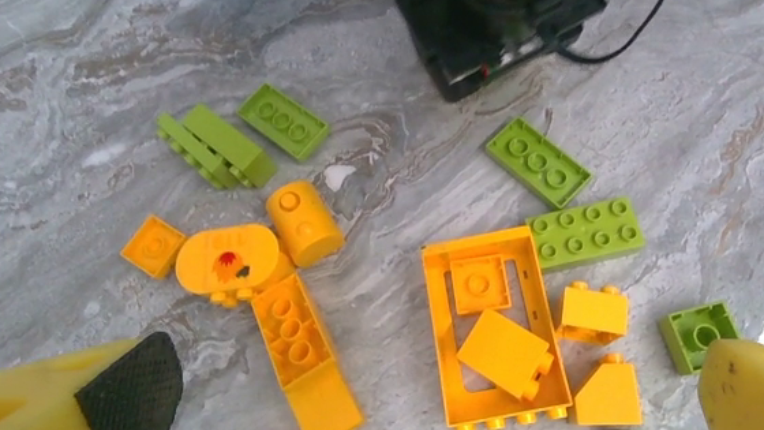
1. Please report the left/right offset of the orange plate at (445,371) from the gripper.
right by 0.3 in
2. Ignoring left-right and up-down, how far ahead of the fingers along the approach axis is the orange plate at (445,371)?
5.7 in
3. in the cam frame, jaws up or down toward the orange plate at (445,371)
down
